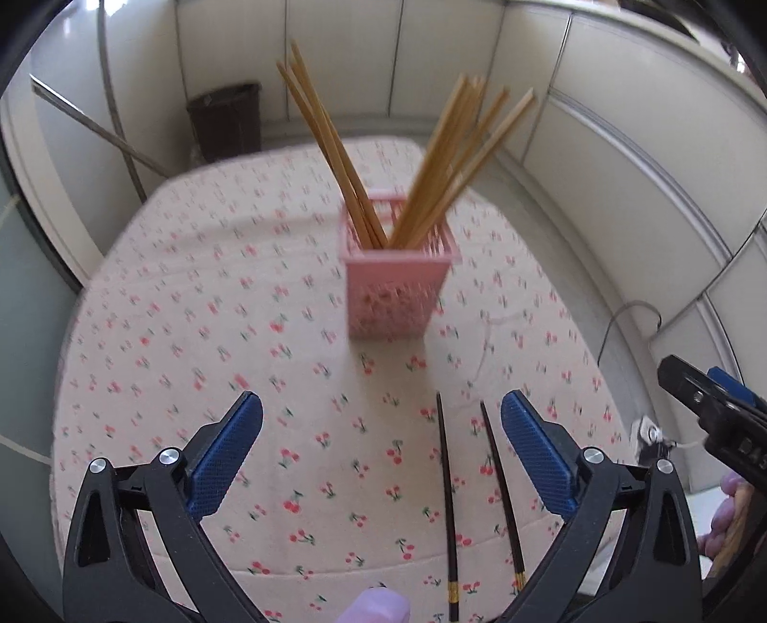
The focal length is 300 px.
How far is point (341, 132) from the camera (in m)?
1.05
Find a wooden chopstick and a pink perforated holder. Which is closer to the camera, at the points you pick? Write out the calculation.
Wooden chopstick: at (512, 118), depth ≈ 15.3 cm
Pink perforated holder: at (392, 288), depth ≈ 20.1 cm
Comparison: 15.3 < 20.1
Closer to the camera: wooden chopstick
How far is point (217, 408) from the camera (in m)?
0.21
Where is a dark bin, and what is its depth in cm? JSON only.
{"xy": [225, 115], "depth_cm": 63.1}
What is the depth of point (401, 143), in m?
0.47
